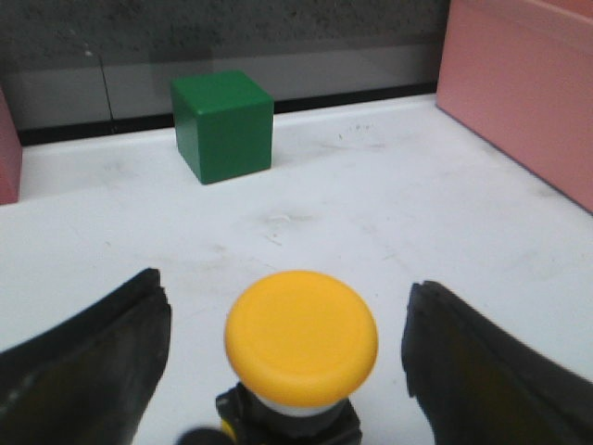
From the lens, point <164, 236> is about 24.4 cm away.
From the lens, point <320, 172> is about 30.5 cm away.
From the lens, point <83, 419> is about 7.8 cm away.
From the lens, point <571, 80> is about 27.2 cm away.
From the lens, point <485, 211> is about 28.4 cm away.
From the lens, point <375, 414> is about 17.4 cm away.
